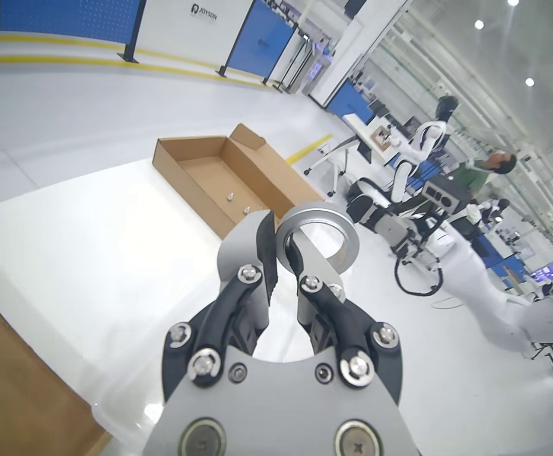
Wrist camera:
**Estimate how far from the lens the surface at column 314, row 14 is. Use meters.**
4.275 meters

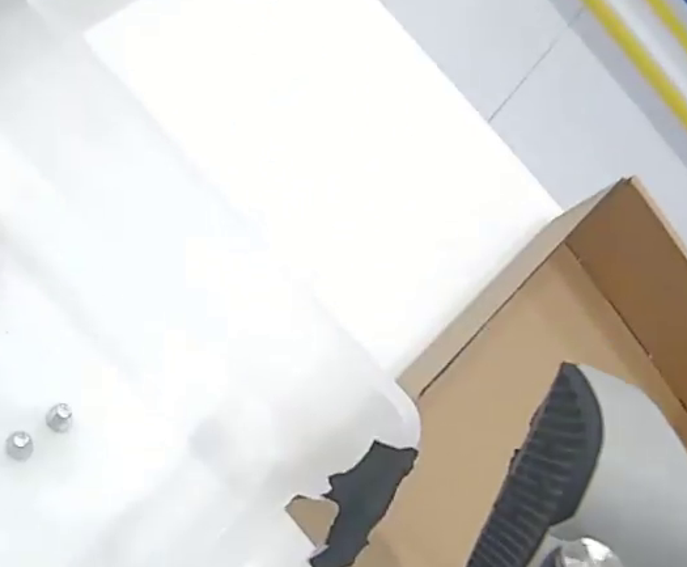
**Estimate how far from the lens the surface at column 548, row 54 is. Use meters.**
1.799 meters

